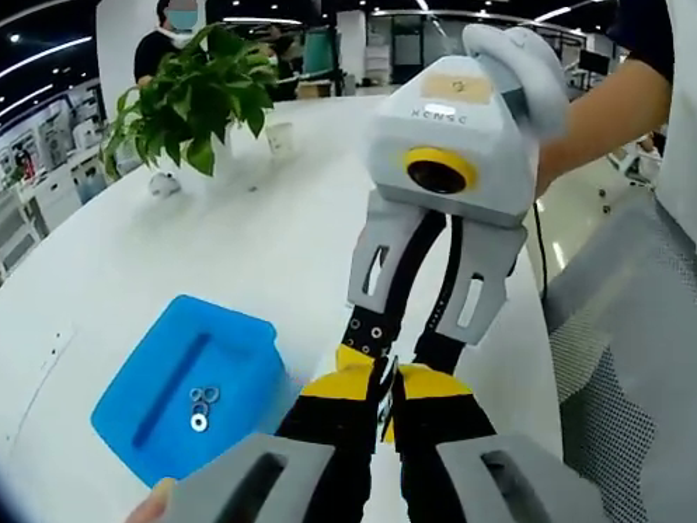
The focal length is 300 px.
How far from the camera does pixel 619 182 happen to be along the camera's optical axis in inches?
80.31

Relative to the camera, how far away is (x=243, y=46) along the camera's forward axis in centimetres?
42.9

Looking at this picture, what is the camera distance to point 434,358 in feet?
0.440

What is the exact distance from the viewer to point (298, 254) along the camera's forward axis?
0.387 metres

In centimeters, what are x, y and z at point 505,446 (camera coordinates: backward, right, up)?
(-5.2, 3.4, -4.4)

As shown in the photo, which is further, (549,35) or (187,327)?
(549,35)

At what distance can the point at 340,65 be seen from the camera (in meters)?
1.533

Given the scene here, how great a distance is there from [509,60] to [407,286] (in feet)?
0.393

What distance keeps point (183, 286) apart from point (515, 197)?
0.390m

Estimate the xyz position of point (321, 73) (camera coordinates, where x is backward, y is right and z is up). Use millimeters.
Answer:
(-1470, -184, 1082)

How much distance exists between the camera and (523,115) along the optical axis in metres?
0.092

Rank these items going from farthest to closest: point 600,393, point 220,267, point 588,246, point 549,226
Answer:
point 549,226 → point 220,267 → point 588,246 → point 600,393

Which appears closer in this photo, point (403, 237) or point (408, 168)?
point (408, 168)

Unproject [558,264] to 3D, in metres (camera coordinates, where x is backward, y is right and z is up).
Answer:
(-1.370, 1.181, -0.044)

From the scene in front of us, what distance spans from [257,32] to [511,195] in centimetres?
585.3

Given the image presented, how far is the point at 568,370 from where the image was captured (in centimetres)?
24.1

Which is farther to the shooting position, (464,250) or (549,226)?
(549,226)

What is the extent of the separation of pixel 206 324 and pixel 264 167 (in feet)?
1.600

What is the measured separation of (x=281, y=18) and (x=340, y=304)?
5785 mm

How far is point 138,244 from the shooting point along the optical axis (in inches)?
17.69

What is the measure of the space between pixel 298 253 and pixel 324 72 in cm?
152.6

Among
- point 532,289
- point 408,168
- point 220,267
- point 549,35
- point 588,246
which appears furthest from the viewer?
point 549,35

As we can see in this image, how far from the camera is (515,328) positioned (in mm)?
255
